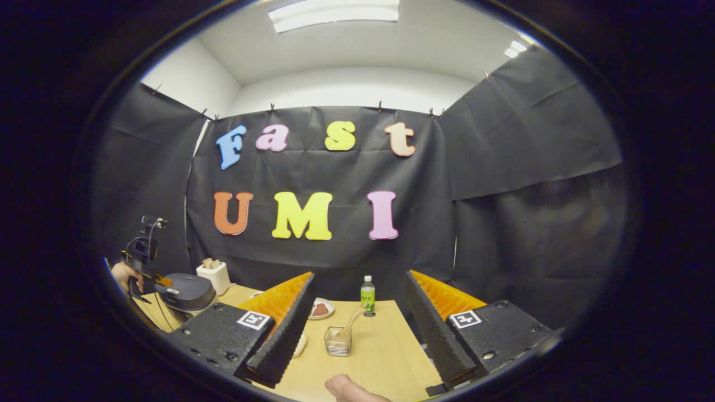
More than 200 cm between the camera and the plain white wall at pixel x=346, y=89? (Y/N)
N

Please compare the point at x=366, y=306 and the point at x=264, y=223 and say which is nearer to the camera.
the point at x=366, y=306

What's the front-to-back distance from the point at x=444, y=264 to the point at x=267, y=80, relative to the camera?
roughly 54.1 cm

